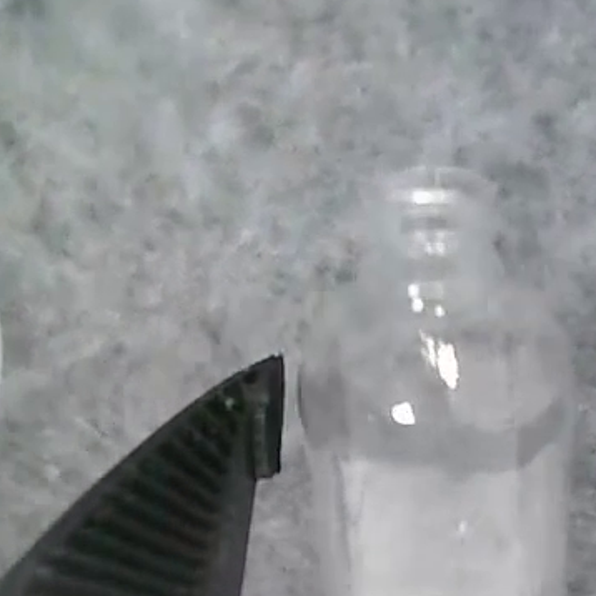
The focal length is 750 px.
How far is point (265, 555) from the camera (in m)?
0.153
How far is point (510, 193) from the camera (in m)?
0.126
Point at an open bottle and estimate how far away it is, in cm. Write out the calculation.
Position in the image: (437, 433)
Opposite edges: (300, 415), (573, 415)
Size in pixels = 573 − 300 = 273 px
Actual size ≈ 5.2 cm
Depth = focal length × actual size / size in pixels = 750 × 5.2 / 273 = 14.3 cm
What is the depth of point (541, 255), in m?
0.131
